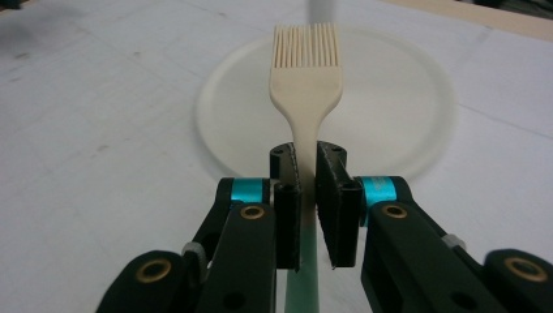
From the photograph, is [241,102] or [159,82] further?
[159,82]

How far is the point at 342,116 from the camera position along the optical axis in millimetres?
211

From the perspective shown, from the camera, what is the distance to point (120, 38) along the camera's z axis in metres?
0.353

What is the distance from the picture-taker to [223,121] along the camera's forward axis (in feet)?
0.726

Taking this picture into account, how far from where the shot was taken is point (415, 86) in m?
0.224

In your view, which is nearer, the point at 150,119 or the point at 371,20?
the point at 150,119

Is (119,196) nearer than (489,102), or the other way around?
(119,196)

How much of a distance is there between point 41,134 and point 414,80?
325 mm

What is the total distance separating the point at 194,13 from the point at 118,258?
326 millimetres

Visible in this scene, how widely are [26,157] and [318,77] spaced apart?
0.827 ft

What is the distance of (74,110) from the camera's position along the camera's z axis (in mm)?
268

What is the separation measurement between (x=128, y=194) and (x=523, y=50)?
36.0cm

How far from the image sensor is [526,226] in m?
0.159

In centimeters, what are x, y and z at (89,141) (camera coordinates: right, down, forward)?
(-15.8, -1.2, 23.8)

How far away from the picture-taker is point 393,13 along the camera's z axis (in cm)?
32.4

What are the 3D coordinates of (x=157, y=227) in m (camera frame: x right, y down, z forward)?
(-0.076, 0.046, 0.181)

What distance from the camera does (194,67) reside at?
0.294 metres

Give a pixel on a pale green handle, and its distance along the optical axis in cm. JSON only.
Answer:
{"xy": [303, 281], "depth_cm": 9.3}
